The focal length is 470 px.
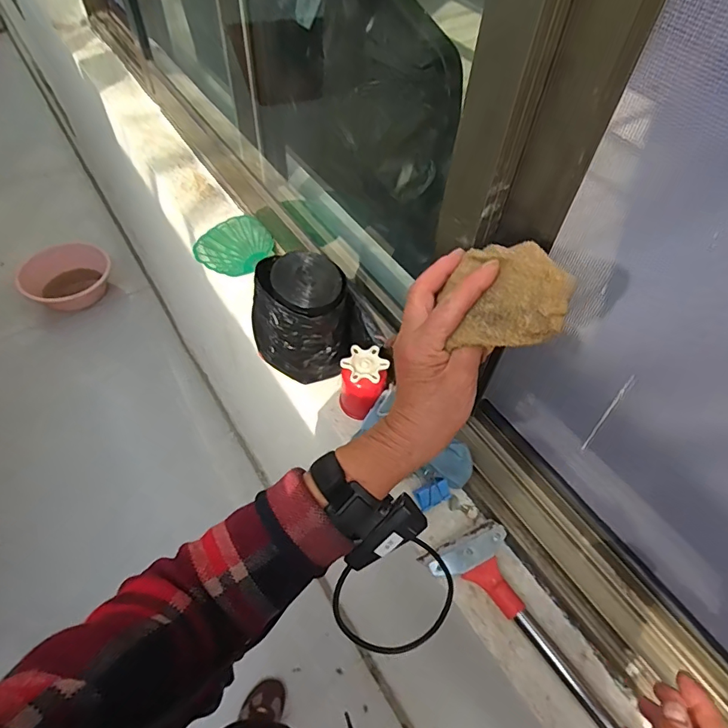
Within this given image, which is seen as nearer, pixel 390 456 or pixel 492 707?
pixel 390 456

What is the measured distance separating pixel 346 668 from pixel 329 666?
4.2 centimetres

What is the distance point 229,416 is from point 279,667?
67.9 cm

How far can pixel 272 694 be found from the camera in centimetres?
102.2

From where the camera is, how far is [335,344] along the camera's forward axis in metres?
0.591

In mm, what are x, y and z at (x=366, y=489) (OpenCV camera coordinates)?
(1, 88, 325)

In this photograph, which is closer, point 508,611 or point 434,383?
point 434,383

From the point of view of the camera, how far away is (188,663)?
267mm

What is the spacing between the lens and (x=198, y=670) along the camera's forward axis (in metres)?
0.268

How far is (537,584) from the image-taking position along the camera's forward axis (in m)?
0.487

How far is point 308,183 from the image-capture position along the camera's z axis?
2.891ft

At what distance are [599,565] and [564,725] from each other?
0.495 ft

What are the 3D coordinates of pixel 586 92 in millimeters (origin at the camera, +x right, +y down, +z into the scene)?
(134, -164, 292)

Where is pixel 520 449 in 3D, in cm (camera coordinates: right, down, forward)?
(18.2, 10.0, 54.3)

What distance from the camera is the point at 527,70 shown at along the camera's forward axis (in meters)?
0.286

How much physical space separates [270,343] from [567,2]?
1.434ft

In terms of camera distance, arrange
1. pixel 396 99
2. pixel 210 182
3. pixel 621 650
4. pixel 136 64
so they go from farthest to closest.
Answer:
1. pixel 396 99
2. pixel 136 64
3. pixel 210 182
4. pixel 621 650

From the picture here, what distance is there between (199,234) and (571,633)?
2.538 ft

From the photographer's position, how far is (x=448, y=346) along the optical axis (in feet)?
1.070

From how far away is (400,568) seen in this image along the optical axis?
1024 mm

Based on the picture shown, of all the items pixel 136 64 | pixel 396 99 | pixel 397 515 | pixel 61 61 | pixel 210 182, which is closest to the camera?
pixel 397 515

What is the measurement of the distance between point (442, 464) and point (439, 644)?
704 mm

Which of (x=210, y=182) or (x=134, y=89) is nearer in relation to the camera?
(x=210, y=182)
